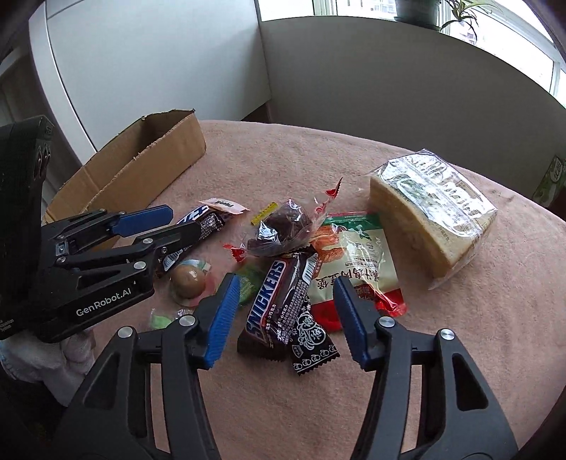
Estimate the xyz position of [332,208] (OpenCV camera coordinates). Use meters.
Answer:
(0.044, -0.013, 0.193)

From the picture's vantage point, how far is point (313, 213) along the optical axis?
0.469ft

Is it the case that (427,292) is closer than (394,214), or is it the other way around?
(427,292)

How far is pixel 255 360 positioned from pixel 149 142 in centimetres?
39.2

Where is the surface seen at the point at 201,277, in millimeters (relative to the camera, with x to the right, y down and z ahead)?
(-63, 42, 154)

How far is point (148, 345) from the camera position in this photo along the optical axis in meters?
0.060

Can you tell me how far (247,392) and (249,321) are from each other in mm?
50

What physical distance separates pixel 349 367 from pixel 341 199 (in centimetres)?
14.4

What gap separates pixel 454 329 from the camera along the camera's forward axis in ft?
0.359

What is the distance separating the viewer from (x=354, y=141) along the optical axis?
258 mm

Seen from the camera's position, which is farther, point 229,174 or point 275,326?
point 229,174

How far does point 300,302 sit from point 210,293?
0.069 metres

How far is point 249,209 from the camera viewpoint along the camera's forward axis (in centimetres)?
20.5

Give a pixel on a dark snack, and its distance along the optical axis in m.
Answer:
[279,226], 0.139 m

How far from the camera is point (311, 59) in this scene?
0.548 meters

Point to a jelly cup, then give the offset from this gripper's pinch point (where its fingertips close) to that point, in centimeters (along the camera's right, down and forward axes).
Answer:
(187,279), offset (-7.3, 0.5, 1.9)

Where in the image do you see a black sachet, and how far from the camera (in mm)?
(311, 343), 115 mm

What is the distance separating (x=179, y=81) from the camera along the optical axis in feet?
1.277

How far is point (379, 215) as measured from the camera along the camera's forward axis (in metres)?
0.181

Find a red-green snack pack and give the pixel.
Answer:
(353,268)

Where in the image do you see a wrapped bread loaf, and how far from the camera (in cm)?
(431, 209), 13.7 cm

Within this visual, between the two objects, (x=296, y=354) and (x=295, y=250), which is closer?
(x=296, y=354)
